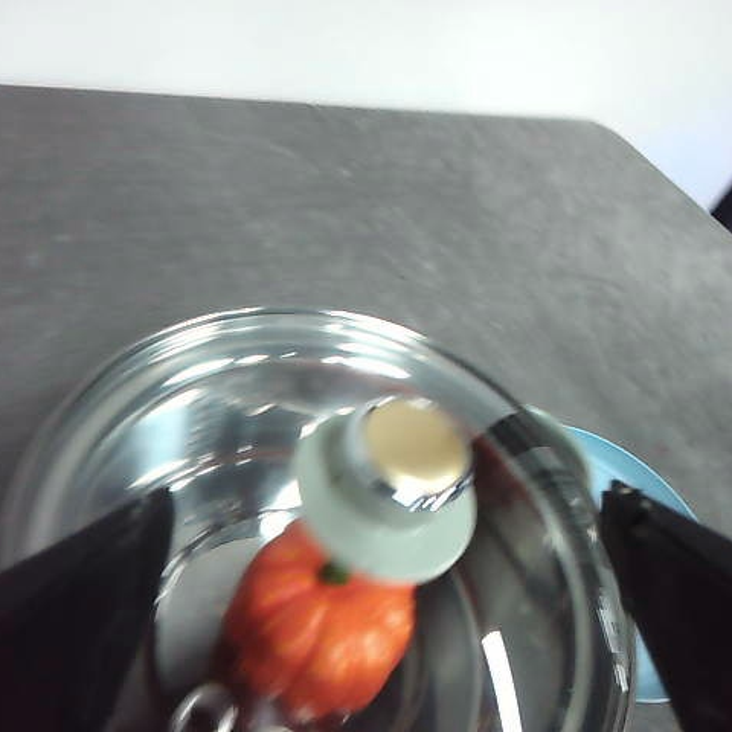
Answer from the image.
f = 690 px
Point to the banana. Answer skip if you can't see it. skip
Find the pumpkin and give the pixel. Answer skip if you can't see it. 319,633
